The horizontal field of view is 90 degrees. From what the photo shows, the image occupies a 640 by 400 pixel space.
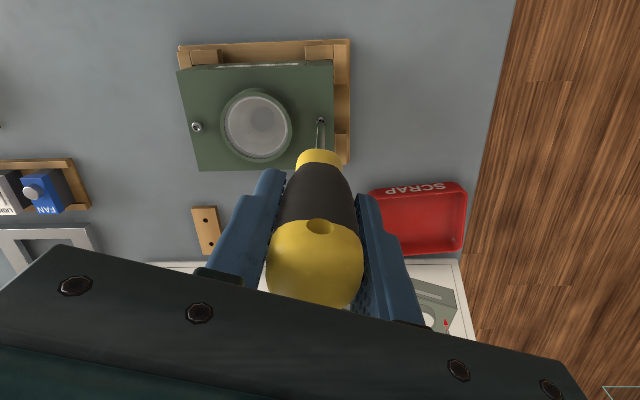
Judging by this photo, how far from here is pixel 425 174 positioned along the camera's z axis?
0.366 meters

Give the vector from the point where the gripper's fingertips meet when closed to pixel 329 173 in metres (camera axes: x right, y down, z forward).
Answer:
(0.006, -0.012, -0.011)

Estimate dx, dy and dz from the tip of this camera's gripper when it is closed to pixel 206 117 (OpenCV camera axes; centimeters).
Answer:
(-9.8, -7.2, 12.8)

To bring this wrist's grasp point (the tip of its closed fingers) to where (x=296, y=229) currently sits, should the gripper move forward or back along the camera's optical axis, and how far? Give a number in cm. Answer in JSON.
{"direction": "back", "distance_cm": 5.3}

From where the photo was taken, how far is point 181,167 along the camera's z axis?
370 millimetres

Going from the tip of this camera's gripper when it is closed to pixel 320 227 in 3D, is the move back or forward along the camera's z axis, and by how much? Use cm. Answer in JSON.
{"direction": "back", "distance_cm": 4.5}

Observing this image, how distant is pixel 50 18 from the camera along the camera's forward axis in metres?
0.300

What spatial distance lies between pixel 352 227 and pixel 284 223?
0.023 m

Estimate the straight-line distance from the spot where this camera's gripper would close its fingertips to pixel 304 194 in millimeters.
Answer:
32

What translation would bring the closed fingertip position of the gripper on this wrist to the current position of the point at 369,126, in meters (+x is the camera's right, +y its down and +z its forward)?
(0.054, -0.078, 0.188)

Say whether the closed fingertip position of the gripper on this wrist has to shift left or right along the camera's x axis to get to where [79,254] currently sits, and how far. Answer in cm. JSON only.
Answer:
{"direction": "left", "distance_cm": 4.3}

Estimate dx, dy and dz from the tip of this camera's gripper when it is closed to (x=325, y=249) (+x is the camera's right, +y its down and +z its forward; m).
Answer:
(0.003, 0.015, -0.058)

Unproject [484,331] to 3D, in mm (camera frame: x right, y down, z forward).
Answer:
(842, 673, 1636)

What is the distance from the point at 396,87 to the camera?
0.321 metres

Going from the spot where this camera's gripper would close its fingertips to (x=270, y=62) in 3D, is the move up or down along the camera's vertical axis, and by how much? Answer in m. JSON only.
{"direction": "up", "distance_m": 0.129}

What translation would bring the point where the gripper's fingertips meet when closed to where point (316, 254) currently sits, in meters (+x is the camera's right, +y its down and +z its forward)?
(0.000, 0.016, -0.059)

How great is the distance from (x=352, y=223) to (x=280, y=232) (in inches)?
1.02

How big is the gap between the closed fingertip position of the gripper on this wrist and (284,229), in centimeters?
5.3

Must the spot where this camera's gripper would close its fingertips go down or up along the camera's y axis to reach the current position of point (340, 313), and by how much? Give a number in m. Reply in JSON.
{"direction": "down", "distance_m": 0.023}

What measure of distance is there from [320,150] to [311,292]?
95mm
